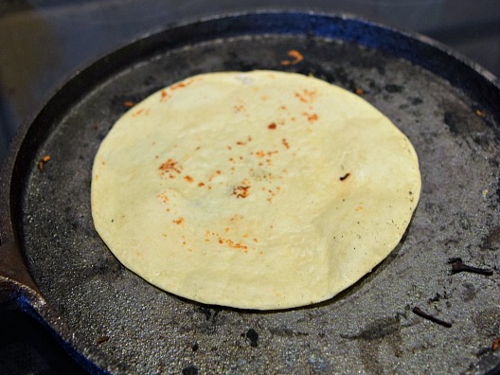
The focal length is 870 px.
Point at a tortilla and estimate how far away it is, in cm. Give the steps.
Location: (253, 189)
Edges: (94, 189), (418, 187)
Span in pixels = sqrt((418 - 94)**2 + (189 - 187)**2) = 324 px
True span ~ 15.3 cm
Depth = focal length * true span / span in pixels = 870 * 15.3 / 324 = 41.1 cm
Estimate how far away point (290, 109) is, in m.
0.459
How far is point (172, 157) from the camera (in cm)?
43.4
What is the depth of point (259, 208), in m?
0.404
